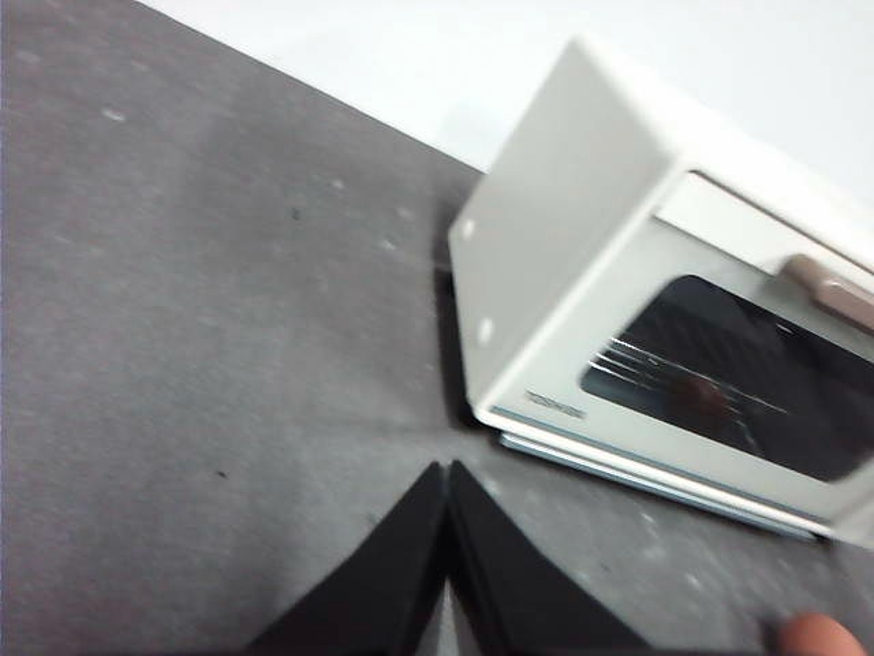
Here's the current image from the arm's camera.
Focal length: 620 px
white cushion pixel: not in view
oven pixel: 643,272
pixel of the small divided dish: can't see any small divided dish
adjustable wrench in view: no
